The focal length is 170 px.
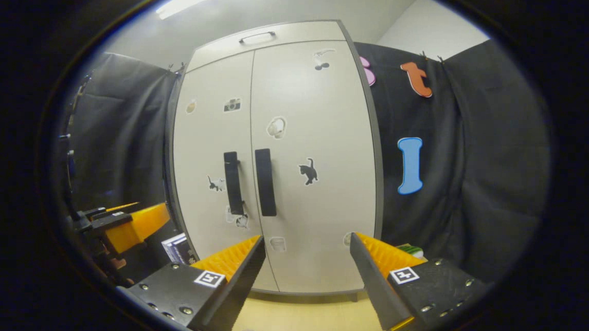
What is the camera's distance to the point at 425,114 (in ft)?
1.92

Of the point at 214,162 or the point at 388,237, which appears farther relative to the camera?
the point at 388,237

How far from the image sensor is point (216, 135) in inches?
13.23

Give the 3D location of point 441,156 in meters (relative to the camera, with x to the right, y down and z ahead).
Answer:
(0.731, -0.058, 0.575)

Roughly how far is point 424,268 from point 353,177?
10.12 inches

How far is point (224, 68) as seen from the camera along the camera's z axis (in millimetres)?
331

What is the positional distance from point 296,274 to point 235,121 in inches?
17.47

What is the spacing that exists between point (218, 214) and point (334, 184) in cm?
27.2

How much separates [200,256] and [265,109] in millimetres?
498

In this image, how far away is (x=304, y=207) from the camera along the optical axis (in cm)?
32.1

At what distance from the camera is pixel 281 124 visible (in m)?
0.32

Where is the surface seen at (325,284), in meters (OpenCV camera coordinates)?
(0.078, 0.368, 0.328)

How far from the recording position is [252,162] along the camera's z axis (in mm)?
329

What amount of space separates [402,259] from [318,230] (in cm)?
25.6

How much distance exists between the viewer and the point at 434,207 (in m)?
0.59

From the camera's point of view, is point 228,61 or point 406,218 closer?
point 228,61

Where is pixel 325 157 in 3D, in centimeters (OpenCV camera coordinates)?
(6.0, -1.9, 31.2)

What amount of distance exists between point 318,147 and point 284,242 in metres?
0.25

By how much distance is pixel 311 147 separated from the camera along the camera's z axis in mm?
315

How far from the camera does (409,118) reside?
60.3 cm

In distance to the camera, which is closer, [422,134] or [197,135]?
[197,135]
